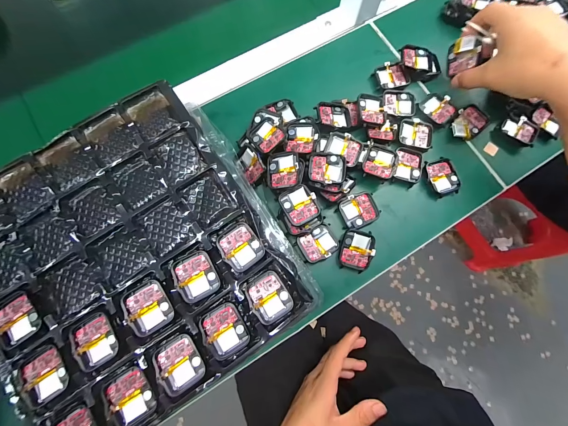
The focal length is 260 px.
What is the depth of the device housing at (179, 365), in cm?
22.9
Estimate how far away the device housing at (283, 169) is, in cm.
29.2
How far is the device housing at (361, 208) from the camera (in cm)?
30.9
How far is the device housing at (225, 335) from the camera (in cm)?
23.6
